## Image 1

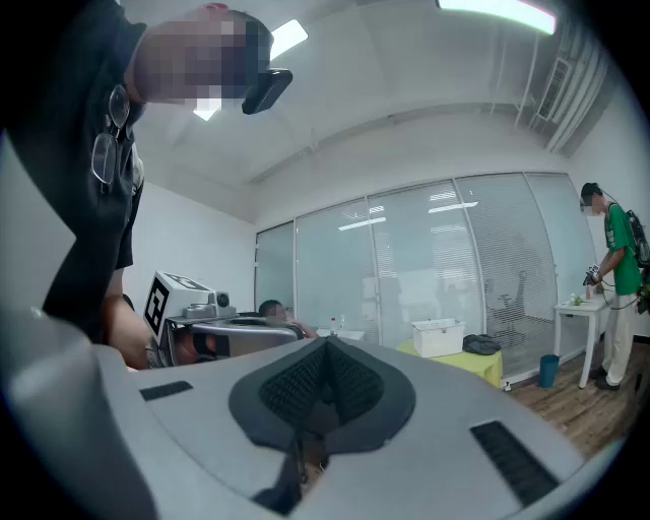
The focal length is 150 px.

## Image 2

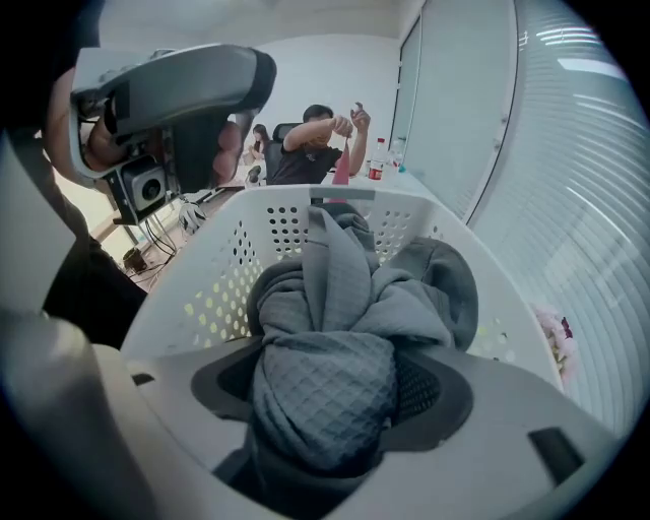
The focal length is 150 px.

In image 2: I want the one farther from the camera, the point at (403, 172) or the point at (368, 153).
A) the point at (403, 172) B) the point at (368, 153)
B)
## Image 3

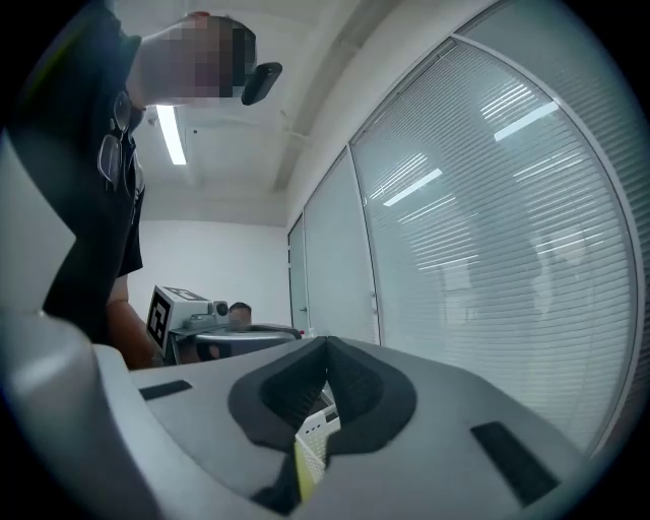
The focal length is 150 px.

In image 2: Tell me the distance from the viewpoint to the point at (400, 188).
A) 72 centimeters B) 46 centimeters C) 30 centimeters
A)
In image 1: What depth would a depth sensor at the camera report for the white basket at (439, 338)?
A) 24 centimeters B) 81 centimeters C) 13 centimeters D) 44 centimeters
B)
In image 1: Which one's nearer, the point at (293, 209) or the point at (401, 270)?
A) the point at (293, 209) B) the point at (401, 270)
B)
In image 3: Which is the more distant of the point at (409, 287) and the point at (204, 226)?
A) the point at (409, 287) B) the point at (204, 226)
B)
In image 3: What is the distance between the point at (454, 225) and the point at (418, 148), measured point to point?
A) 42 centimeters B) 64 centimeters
A)
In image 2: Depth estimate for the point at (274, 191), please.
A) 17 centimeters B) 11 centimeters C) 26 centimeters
A)
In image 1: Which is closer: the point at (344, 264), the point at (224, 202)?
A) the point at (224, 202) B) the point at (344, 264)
B)
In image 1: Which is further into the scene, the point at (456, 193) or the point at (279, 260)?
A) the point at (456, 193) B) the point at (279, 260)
B)
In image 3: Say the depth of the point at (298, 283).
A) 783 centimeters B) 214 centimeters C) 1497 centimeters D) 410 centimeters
B)
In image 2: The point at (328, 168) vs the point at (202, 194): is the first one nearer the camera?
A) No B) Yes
B)
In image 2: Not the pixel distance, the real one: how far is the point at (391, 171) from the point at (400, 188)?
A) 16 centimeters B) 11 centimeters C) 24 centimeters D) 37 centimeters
B)
